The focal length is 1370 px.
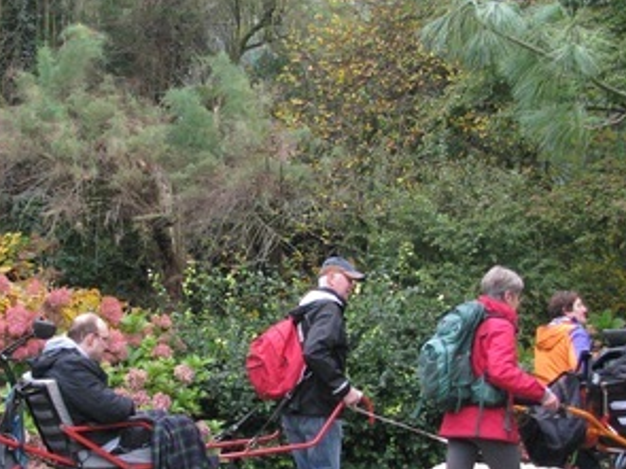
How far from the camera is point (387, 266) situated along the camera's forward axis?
47.3 feet

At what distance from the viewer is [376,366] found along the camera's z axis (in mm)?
11711

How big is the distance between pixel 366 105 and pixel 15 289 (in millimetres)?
9077

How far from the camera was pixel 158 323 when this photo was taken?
1167 centimetres

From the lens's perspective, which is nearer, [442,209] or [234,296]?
[234,296]

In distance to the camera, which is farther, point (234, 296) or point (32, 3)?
point (32, 3)

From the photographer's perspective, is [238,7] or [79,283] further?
[238,7]

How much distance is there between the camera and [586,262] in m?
14.8

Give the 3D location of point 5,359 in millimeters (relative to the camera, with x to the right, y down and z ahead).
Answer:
(-2027, 825, 8984)

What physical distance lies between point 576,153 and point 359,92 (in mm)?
9807

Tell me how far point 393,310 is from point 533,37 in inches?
130

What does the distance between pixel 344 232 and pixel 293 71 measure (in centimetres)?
653

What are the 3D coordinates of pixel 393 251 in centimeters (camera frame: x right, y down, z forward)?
(87, 19, 1481)

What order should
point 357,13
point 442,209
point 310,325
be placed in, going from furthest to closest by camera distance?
point 357,13 > point 442,209 > point 310,325

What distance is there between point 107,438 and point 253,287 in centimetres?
437

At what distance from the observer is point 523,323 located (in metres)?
14.6

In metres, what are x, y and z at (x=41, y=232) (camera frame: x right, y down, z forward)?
(-3.26, -0.02, 16.47)

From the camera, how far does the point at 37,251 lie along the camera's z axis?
15472mm

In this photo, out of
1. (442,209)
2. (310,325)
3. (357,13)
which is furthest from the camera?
(357,13)

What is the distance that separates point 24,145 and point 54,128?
0.45m

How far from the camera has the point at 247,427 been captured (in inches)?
448

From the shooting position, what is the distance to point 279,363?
8.90 m

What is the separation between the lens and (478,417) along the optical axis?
8.35 metres
